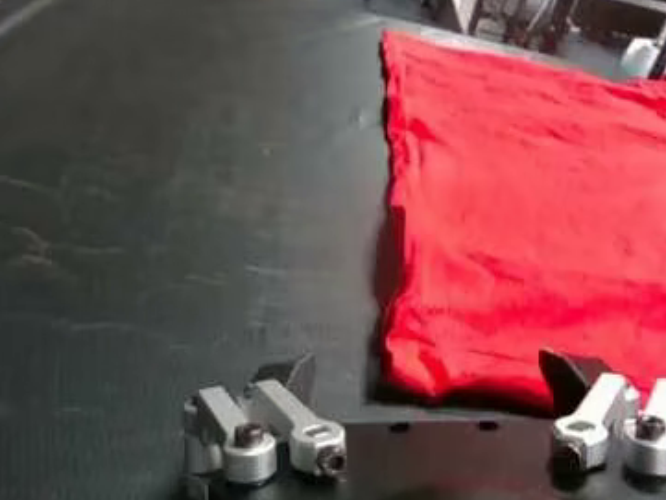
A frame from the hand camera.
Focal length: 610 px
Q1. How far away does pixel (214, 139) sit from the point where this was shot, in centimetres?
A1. 35.6

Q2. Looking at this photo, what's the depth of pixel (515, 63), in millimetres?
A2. 536

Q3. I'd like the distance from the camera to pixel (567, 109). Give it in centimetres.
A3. 47.8

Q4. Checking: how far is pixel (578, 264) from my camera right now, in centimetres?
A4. 31.7

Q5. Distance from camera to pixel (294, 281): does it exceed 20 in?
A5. No.

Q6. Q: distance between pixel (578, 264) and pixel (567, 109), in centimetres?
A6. 21.2

